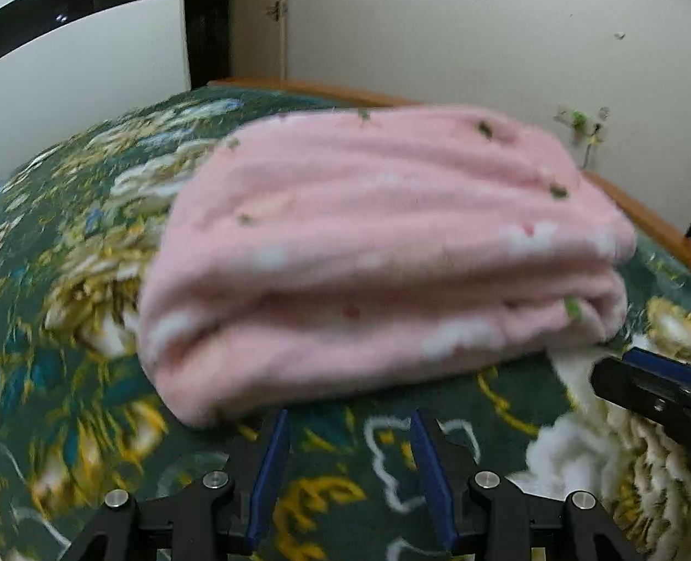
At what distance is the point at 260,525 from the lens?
2.41 inches

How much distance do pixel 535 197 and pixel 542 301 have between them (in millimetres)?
60

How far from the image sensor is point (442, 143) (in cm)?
21.4

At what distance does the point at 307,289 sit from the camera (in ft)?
0.468

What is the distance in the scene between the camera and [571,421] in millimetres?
142

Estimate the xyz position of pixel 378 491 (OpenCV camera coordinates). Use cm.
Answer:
(1.4, 8.9, 12.3)

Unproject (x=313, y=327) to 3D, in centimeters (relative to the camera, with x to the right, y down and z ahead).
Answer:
(-1.5, 2.2, 15.8)

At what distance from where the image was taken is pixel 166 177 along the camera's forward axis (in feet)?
1.280

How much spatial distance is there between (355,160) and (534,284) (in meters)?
0.130

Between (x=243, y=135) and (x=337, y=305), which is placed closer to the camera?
(x=337, y=305)

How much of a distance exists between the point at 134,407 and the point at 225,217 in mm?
116

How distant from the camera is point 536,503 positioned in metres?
0.061

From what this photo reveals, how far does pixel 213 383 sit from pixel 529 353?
0.171m

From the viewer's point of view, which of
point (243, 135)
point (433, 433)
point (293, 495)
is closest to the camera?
point (433, 433)

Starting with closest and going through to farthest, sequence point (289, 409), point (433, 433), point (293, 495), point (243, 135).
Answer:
point (433, 433) → point (293, 495) → point (289, 409) → point (243, 135)

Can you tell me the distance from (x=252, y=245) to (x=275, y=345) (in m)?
0.045

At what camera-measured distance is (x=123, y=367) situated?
169 mm

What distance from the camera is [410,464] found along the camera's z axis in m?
0.133

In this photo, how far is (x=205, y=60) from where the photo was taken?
8.454 feet

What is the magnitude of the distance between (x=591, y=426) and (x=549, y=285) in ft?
0.277

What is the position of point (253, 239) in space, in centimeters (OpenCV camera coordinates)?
(-3.9, -1.8, 14.2)

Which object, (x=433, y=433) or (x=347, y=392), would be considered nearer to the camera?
(x=433, y=433)

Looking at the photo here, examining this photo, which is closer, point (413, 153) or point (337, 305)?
point (337, 305)
